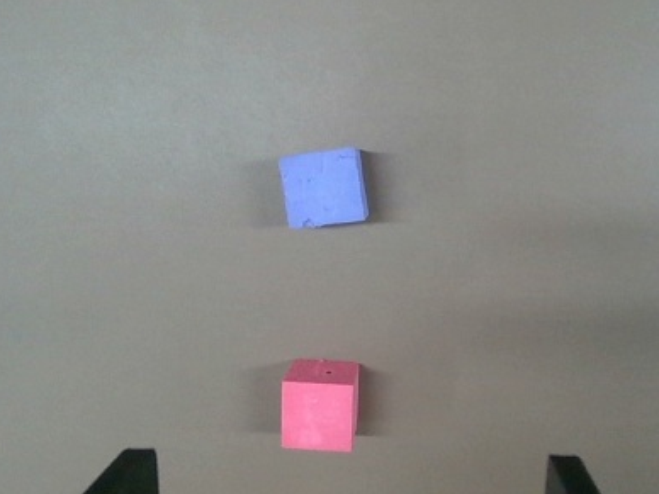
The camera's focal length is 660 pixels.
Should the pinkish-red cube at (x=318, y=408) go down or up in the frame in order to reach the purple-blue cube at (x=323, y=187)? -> Up.
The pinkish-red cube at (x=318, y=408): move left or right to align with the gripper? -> Right.
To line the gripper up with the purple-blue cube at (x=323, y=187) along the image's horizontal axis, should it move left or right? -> Left.
